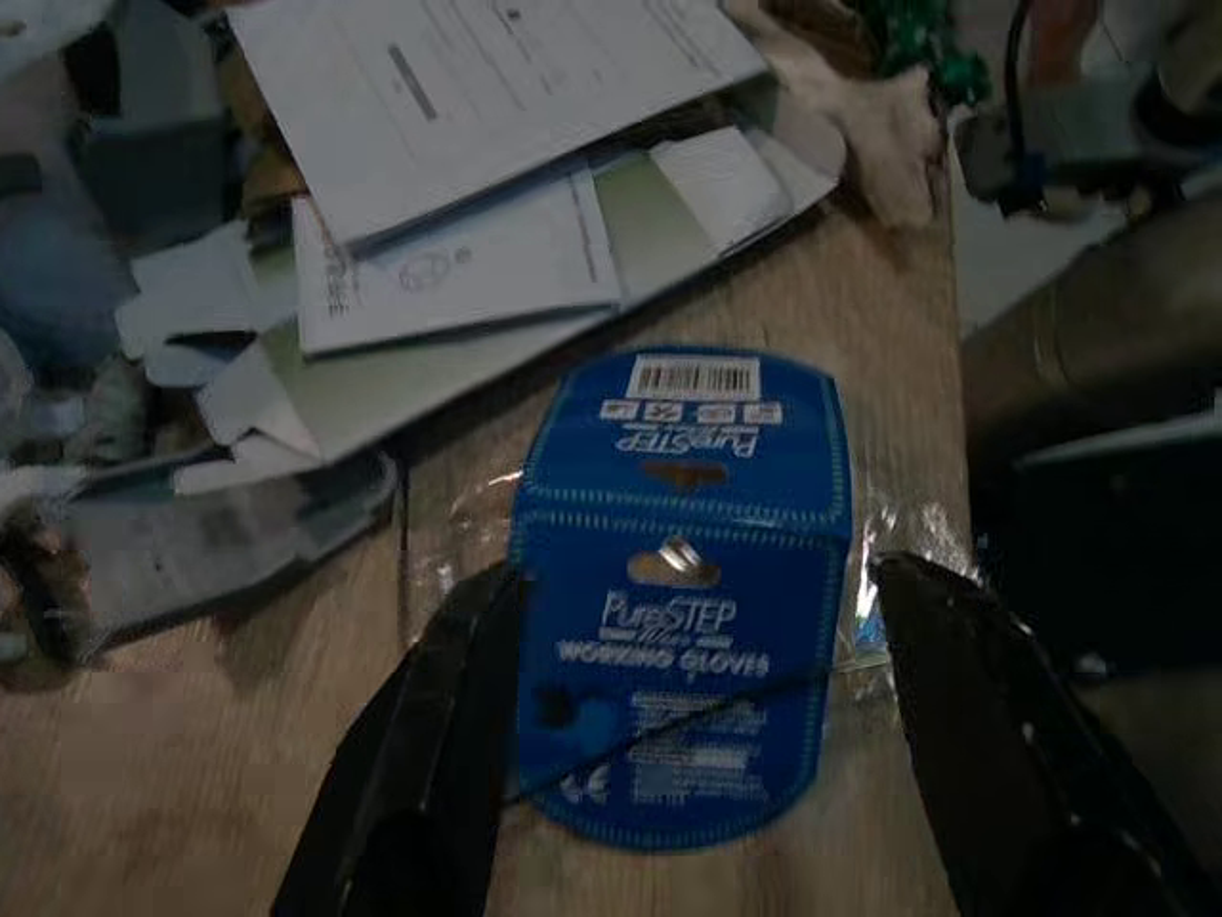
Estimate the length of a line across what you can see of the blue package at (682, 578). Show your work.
True size ≈ 12.7 cm
Opposite edges: (682, 348), (682, 847)
Size in the image = 847 - 348 = 499 px
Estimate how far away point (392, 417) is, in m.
0.207
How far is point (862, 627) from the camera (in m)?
0.189
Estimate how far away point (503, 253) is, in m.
0.218
